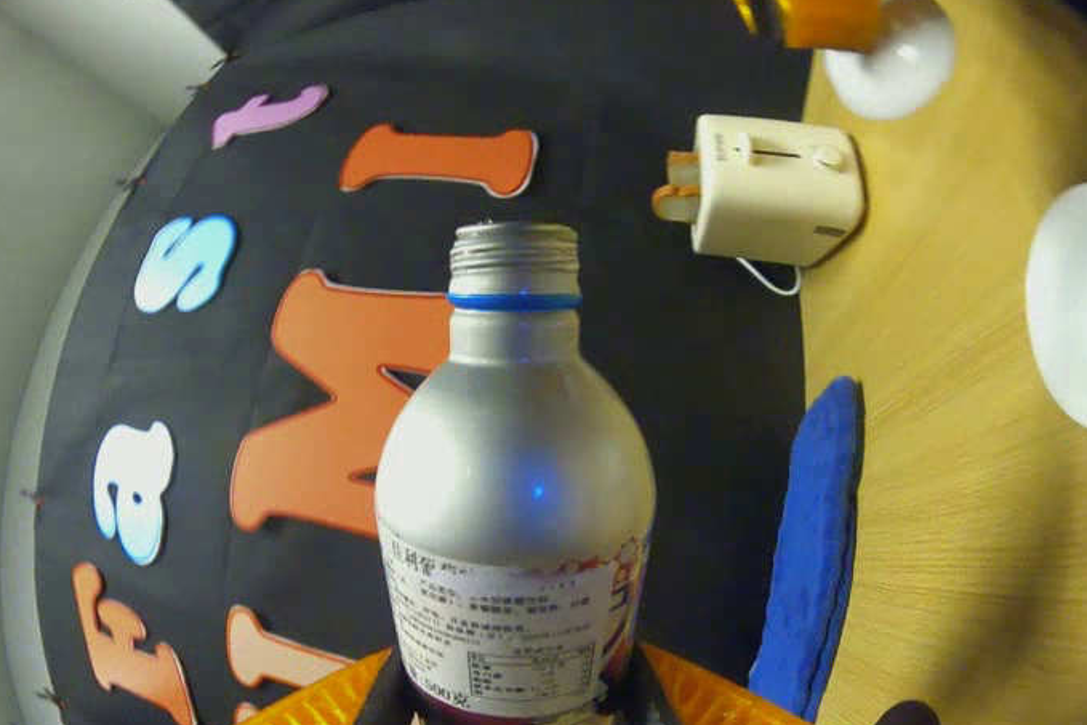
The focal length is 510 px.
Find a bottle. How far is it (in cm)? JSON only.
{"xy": [516, 477], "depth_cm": 8.4}
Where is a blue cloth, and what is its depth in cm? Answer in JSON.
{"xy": [815, 533], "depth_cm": 31.7}
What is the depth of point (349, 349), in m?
0.513
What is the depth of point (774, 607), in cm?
36.0
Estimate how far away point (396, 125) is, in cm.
58.7
